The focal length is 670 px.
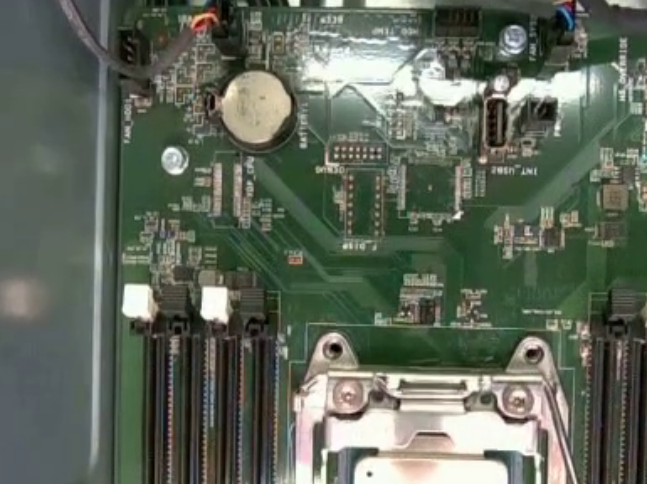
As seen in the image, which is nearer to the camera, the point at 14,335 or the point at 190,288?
the point at 14,335

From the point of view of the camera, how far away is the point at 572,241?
0.18 metres

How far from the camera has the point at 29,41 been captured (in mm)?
163

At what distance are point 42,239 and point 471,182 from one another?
11.2cm

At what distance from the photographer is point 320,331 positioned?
0.19 metres

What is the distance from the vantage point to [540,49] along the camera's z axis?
188mm

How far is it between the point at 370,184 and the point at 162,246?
62mm

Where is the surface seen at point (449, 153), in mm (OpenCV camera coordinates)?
(36, -25, 189)

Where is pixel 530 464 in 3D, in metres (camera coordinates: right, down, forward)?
(0.057, 0.062, 0.176)

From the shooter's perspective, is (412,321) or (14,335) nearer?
(14,335)

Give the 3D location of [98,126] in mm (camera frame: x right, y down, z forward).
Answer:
(-62, -31, 194)

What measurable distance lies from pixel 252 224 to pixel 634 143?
11.0cm

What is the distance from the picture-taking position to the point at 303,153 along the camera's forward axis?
194 mm

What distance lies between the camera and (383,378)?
7.08 inches

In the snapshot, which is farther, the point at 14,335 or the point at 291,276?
the point at 291,276

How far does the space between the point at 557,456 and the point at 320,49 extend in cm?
13.3

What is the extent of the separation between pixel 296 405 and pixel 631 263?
0.335 feet

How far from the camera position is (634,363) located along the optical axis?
174 mm

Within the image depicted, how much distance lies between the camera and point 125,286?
197 millimetres

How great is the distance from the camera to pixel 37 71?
16.5 centimetres

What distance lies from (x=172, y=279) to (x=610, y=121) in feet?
0.43
